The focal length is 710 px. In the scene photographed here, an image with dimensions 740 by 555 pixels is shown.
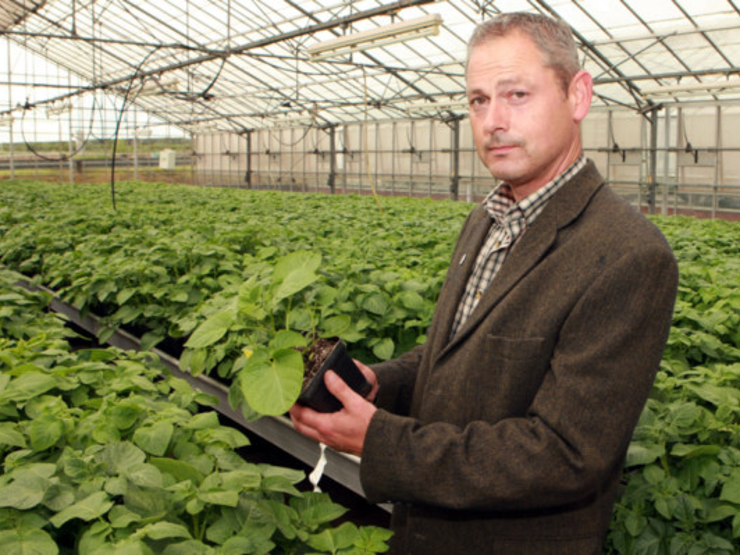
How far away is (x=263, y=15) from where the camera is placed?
17107 millimetres

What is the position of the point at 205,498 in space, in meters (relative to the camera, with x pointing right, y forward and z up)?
(-0.30, 1.29, -0.40)

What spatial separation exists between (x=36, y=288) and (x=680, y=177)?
1442cm

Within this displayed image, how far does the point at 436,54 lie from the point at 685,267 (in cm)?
1334

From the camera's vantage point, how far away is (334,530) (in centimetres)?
137

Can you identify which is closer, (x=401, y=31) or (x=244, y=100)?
(x=401, y=31)

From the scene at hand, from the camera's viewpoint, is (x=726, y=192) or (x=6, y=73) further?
(x=6, y=73)

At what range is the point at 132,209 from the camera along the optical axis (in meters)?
8.11

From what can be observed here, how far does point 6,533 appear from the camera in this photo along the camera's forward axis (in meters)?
1.22

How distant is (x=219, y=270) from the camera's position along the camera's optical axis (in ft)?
13.4

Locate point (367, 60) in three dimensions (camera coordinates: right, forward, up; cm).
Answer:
(-5, 1761, 538)

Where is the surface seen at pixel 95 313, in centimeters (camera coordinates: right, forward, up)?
(-184, 485, -24)

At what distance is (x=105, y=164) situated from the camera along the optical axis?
102ft

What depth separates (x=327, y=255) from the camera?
4.53 metres

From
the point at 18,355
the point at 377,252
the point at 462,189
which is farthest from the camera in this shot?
the point at 462,189

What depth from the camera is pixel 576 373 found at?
1147mm

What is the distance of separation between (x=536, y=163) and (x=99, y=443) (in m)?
1.14

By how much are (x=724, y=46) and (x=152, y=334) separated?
12645 mm

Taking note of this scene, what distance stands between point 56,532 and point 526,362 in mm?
923

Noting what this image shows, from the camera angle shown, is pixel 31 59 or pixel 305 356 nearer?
pixel 305 356

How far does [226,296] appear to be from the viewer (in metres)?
3.21

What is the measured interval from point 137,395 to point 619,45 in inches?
544

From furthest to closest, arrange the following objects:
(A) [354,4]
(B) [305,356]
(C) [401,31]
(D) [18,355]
(A) [354,4] > (C) [401,31] > (D) [18,355] > (B) [305,356]
